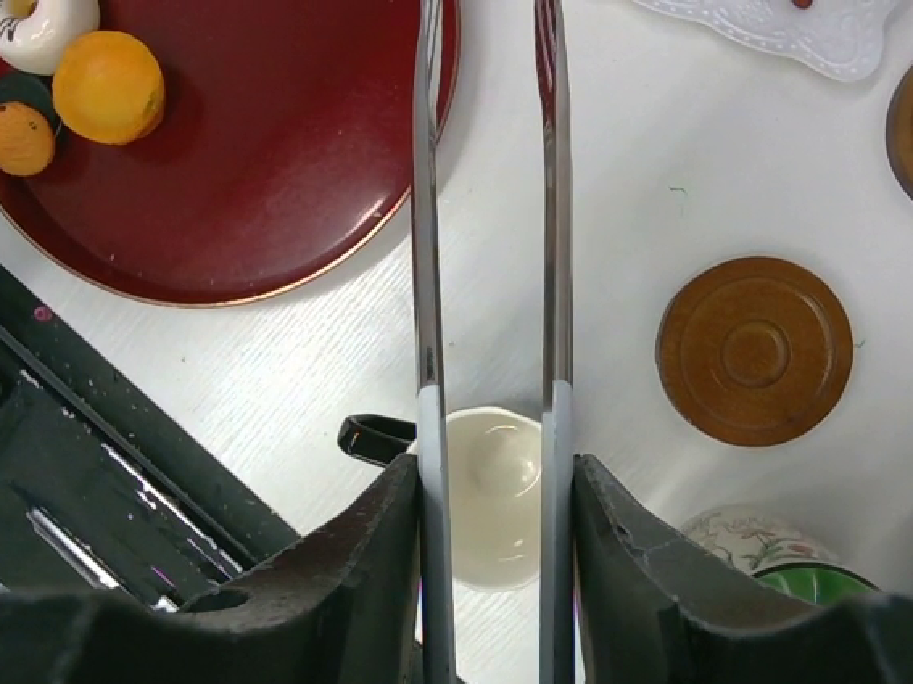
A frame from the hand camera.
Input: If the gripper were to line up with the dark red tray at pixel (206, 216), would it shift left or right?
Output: Left.
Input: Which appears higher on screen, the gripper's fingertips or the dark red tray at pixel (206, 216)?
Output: The dark red tray at pixel (206, 216).
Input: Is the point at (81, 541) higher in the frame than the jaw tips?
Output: No.
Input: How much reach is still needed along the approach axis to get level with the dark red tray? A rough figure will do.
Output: 26 centimetres.
